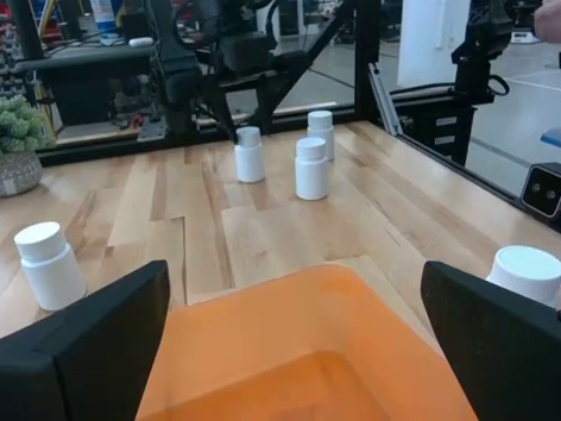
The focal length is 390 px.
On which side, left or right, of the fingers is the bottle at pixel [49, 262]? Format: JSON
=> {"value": "left"}
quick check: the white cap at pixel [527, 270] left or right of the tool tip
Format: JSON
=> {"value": "right"}
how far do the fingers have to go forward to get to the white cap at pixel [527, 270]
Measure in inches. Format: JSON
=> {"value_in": 4.3}
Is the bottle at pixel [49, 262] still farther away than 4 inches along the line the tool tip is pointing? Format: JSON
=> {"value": true}
